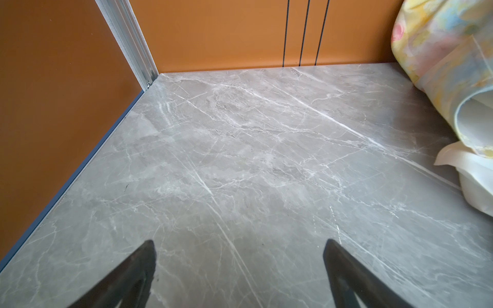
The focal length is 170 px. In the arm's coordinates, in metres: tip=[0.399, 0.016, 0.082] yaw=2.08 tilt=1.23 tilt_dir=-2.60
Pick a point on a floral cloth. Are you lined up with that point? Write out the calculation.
Floral cloth: at (442, 33)
Going straight down, the gripper lands at: (247, 277)
Error right in the picture ≈ 0.303 m
Error up in the picture ≈ 0.262 m
Picture right, in the arm's axes = (cos(yaw), sin(yaw)) = (cos(2.08), sin(2.08)) = (-0.487, 0.873)
Picture up, in the arm's axes = (-sin(yaw), cos(yaw)) = (-0.873, -0.487)
Move = error right × picture right + error up × picture up = 0.303 × (-0.487, 0.873) + 0.262 × (-0.873, -0.487) = (-0.376, 0.137) m
Goal = tip + move = (0.399, 0.016) + (-0.376, 0.137) = (0.023, 0.153) m
Length of the move = √((-0.376)² + 0.137²) = 0.400 m
Lined up (within 0.02 m)? 0.400 ≥ 0.02, so no
